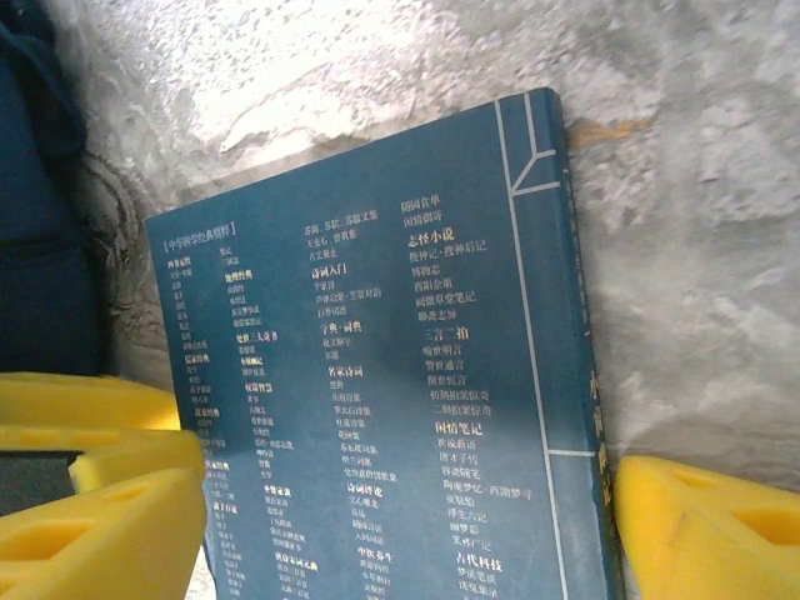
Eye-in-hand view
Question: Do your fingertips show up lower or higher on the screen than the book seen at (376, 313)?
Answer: lower

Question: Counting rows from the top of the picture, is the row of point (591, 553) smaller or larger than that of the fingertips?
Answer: larger

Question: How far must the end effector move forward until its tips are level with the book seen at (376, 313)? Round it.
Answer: 3 cm

